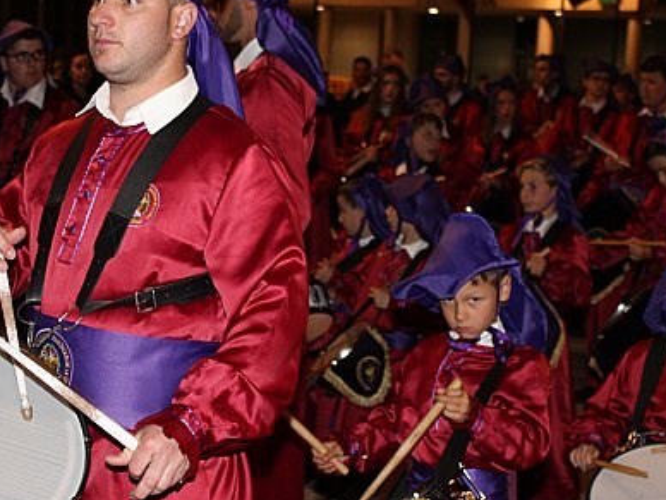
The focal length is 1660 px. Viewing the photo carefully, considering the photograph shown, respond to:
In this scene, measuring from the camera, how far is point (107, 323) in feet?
11.6

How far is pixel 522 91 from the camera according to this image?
1795 cm

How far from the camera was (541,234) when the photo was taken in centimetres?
832

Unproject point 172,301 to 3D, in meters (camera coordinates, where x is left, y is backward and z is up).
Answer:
(0.34, -3.55, -0.11)

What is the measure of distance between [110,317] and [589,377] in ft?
23.6

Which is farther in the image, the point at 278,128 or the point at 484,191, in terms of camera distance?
the point at 484,191

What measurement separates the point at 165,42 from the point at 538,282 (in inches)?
181

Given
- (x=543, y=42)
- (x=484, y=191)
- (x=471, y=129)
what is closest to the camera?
(x=484, y=191)

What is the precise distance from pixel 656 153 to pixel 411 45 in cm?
2566

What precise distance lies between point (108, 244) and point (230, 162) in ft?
1.05

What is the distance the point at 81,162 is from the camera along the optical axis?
12.3 feet

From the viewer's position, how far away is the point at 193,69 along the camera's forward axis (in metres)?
3.93

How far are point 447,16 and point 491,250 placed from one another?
96.3ft

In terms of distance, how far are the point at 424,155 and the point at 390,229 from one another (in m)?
3.20

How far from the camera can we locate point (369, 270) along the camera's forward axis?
7.62 m

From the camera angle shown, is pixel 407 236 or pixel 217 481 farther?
pixel 407 236

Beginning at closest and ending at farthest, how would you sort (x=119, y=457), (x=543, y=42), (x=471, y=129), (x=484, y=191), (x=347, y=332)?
(x=119, y=457), (x=347, y=332), (x=484, y=191), (x=471, y=129), (x=543, y=42)

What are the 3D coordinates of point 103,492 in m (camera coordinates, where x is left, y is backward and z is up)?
(0.49, -3.55, -0.52)

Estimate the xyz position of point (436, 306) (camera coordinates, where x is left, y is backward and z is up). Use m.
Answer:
(-0.34, -5.42, -0.18)

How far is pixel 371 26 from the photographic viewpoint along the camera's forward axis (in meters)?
35.1

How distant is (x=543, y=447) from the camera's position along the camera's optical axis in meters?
4.94

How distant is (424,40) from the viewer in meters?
34.7
